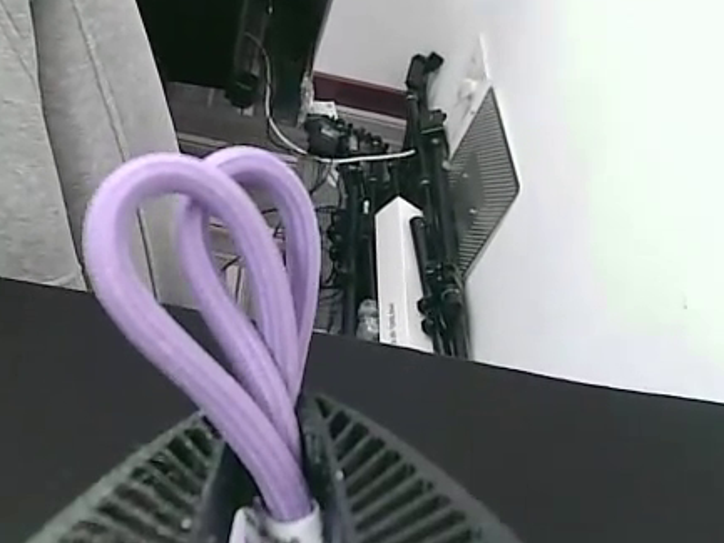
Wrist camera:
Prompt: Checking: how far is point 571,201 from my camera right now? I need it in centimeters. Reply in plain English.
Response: From where the picture was taken, point 571,201 is about 104.1 centimetres away.

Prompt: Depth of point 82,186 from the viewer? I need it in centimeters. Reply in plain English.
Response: From the look of it, point 82,186 is 52.5 centimetres from the camera.

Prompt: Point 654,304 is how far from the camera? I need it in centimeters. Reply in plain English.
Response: Measured from the camera, point 654,304 is 83.1 centimetres away.

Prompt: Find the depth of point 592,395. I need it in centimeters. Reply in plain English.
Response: The estimated depth of point 592,395 from the camera is 49.2 centimetres.

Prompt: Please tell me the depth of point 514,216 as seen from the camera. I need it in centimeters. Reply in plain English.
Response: Point 514,216 lies at roughly 120.1 centimetres from the camera.

